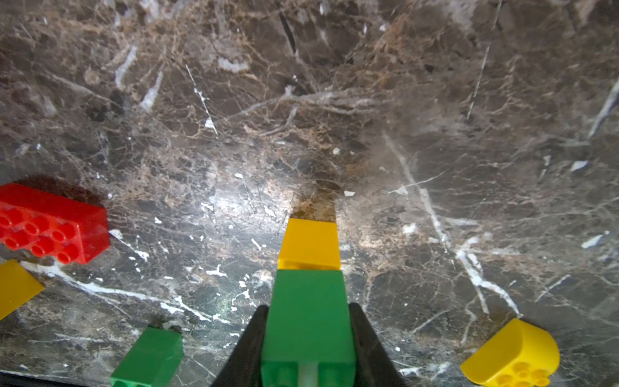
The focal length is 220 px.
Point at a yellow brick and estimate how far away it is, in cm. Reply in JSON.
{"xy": [309, 243], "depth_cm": 12.0}
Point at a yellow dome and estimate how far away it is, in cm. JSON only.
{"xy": [513, 352], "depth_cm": 15.7}
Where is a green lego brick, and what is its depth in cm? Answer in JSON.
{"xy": [308, 311], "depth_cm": 8.3}
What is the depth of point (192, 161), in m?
0.133
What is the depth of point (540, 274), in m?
0.148
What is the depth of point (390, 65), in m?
0.107
